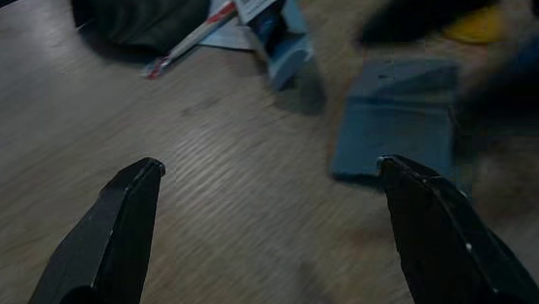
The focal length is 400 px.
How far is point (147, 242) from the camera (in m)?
0.091
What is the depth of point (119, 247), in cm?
7.2
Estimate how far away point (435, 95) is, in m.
0.187
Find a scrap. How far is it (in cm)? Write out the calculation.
Pixel: (396, 114)
Edges: (341, 117), (451, 122)
Size in pixels = √((451 − 341)² + (122 − 117)²) = 110 px
Physical size ≈ 4.8 cm
Distance = focal length × physical size / size in pixels = 400 × 4.8 / 110 = 17.5 cm
